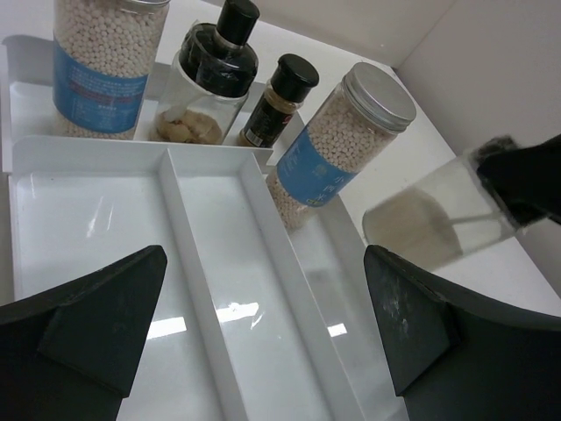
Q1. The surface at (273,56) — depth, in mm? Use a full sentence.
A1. The z-distance from the camera to the surface at (273,56) is 531 mm.

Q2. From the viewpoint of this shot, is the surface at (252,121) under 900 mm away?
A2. Yep.

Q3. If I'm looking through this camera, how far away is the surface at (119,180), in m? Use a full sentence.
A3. Looking through the camera, the surface at (119,180) is about 0.27 m away.

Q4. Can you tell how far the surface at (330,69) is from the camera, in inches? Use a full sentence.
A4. The surface at (330,69) appears at a camera distance of 24 in.

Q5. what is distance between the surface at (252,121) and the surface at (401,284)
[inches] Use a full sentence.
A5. A straight line from the surface at (252,121) to the surface at (401,284) would be 11 in long.

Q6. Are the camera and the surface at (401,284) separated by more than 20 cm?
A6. Nope.

